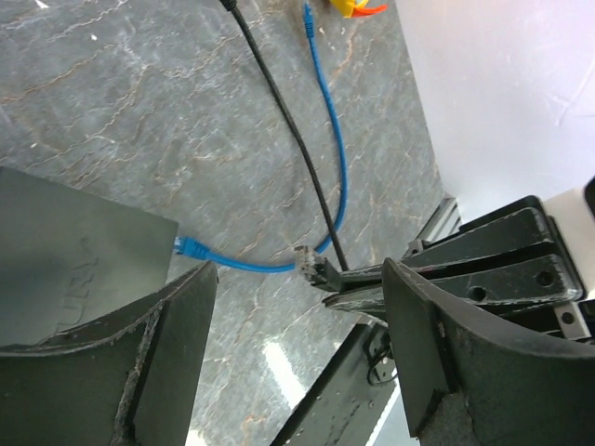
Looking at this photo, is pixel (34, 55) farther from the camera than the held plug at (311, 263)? yep
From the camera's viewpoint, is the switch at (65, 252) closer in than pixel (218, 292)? yep
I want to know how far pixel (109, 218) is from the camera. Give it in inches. 8.3 inches
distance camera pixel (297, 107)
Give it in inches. 14.9 inches
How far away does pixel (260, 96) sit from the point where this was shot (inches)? 13.4 inches
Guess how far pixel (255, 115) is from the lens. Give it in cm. 33.5 centimetres
